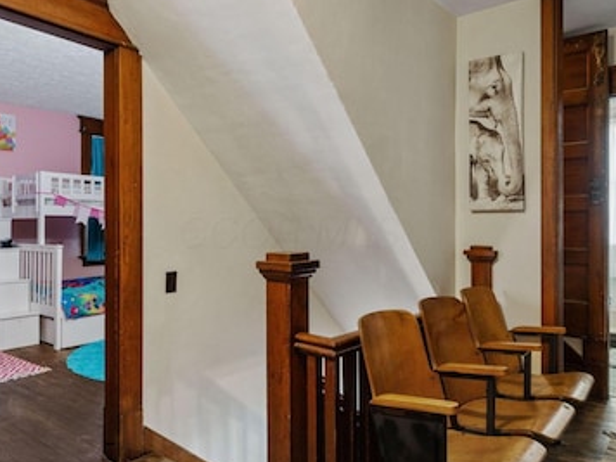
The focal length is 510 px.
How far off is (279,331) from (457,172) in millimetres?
1988

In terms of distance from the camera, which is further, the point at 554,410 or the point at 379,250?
the point at 379,250

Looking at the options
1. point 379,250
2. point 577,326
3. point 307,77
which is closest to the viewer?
point 307,77

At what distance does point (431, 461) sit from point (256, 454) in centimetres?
191

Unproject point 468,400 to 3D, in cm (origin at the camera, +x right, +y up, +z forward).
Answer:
(74, -78, 238)

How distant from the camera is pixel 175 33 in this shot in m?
2.26

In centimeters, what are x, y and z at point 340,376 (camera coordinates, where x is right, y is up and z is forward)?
(12, -54, 188)

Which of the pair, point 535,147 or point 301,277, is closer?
point 301,277

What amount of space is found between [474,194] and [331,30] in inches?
63.3

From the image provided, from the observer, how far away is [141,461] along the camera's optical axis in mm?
2423

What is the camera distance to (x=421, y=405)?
1.58 metres

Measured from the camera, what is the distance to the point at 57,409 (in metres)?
3.14

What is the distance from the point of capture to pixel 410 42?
2833mm

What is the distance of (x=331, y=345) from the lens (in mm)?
1788

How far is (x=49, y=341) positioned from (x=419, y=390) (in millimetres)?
4097

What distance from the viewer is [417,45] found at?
2.90 metres

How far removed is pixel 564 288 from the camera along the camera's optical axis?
3.68 m

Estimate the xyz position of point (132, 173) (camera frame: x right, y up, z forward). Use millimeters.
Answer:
(-843, 273, 2399)

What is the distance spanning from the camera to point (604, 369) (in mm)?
3539

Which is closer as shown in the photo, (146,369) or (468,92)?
(146,369)

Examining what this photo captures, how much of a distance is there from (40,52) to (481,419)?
13.4 feet

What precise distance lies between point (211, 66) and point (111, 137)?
0.59 metres

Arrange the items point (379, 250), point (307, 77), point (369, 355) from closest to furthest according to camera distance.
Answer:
point (369, 355), point (307, 77), point (379, 250)
